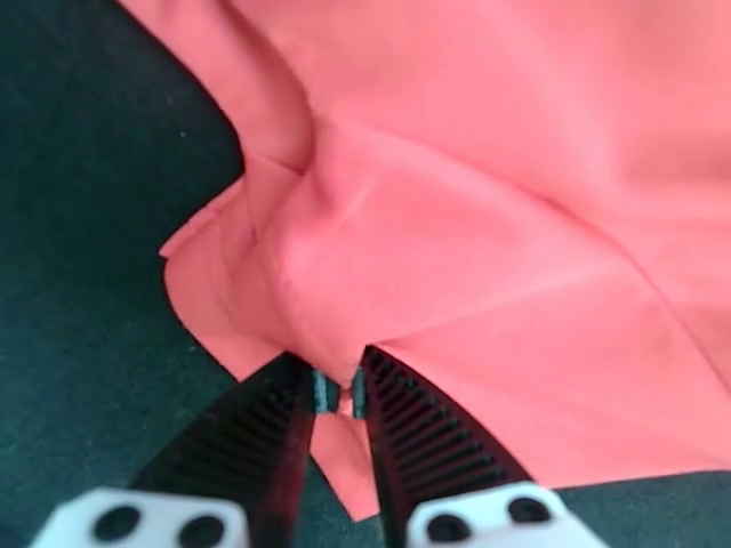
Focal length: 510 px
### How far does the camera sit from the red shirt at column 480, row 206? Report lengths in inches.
4.8

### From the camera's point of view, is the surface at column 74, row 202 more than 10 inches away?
no

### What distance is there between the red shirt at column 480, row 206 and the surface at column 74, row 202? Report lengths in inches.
3.9

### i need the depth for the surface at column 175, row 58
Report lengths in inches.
4.3

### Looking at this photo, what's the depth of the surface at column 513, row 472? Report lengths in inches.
3.4

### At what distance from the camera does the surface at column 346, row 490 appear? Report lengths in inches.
7.0

